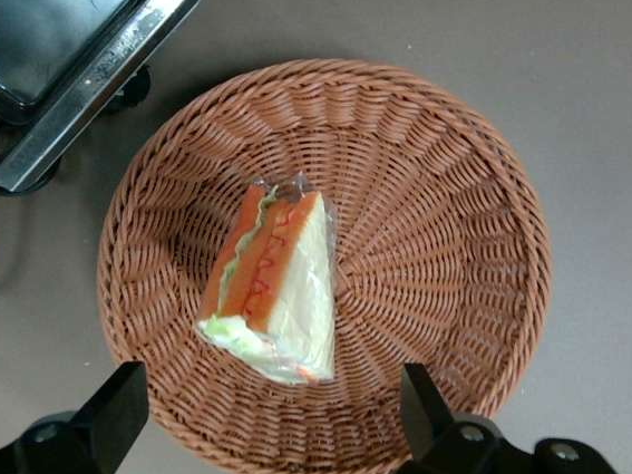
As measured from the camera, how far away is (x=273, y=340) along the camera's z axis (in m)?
0.206

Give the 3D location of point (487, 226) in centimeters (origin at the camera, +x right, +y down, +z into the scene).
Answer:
(11.8, -0.7, 29.8)

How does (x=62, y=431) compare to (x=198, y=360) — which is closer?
(x=62, y=431)

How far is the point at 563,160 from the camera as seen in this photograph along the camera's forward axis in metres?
0.326

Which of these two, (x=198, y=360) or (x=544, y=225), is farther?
(x=198, y=360)

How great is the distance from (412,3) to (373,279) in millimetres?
194

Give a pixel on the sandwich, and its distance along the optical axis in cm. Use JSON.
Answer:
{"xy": [271, 287], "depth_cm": 21.3}

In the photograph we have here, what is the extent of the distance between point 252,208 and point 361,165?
0.085m

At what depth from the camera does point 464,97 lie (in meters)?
0.312

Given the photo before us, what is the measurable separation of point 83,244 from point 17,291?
6.4 centimetres

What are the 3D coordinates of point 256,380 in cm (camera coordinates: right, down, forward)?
(-4.6, 11.1, 33.5)

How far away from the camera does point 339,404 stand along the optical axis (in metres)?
0.344

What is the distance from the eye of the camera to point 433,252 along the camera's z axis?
0.315m

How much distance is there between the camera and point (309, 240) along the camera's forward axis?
25.0cm

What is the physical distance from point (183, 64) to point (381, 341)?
9.69 inches

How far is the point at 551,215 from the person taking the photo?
0.335 m

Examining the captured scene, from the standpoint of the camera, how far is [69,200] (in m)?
0.310

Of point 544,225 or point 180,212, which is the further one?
point 180,212
